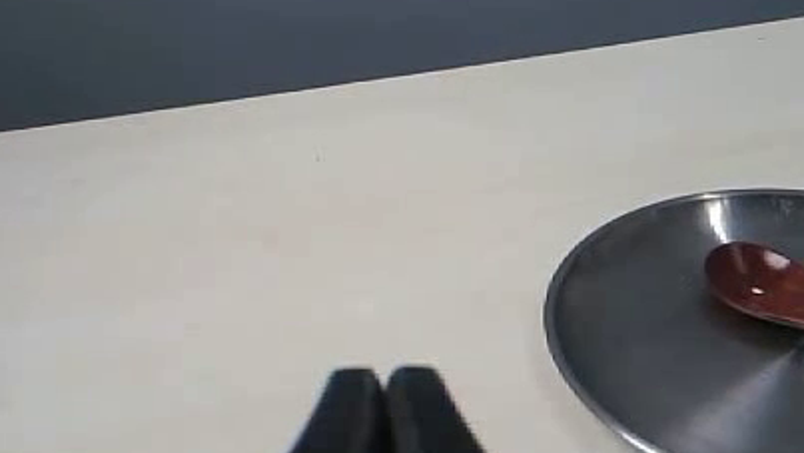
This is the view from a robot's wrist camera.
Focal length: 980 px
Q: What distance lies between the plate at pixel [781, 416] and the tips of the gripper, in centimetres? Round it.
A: 29
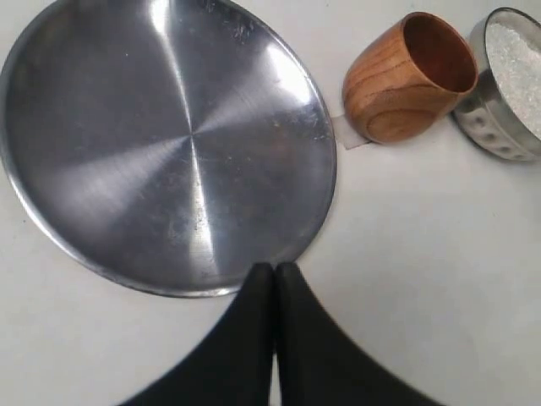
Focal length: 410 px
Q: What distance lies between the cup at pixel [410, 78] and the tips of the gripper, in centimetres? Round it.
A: 20
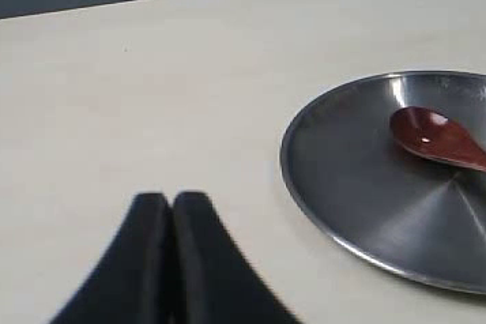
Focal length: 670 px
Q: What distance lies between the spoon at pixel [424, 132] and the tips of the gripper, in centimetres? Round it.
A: 35
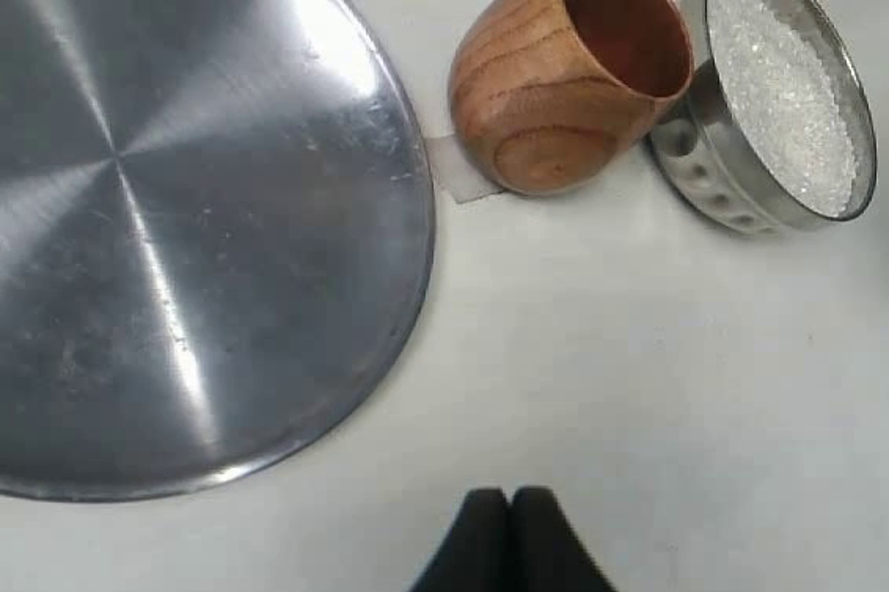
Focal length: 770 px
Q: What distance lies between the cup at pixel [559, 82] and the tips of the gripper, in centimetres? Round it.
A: 19
